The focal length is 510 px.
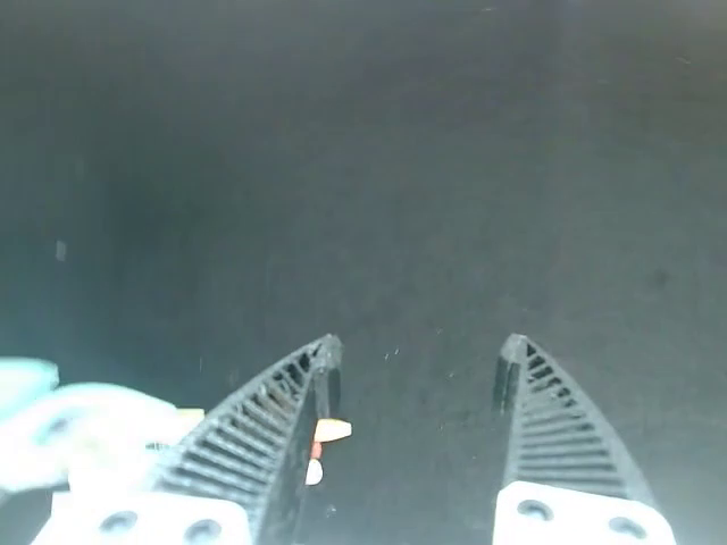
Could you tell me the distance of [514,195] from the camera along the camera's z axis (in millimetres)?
335

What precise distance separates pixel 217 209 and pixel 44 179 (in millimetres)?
125

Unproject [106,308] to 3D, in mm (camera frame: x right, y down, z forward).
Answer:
(-165, 28, 336)

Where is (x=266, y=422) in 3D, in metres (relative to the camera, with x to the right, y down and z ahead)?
(-0.019, 0.031, 0.102)

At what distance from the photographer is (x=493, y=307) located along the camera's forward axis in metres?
0.32

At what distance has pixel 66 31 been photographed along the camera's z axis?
374 mm

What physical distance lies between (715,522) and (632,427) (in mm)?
68

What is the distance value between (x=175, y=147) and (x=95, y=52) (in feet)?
0.32

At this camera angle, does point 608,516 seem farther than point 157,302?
No

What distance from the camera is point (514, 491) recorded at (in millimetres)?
77

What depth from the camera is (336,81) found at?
0.36 metres

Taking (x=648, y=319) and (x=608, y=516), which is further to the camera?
(x=648, y=319)

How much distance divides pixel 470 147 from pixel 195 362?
0.745ft

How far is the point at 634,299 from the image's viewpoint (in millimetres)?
317

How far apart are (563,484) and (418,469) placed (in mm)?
240

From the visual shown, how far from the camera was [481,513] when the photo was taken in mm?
299

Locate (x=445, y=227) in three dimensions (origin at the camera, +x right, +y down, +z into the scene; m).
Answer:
(0.055, -0.025, 0.334)

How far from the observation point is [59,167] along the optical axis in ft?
1.18

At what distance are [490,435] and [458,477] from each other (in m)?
0.03

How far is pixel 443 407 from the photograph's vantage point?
0.31 metres
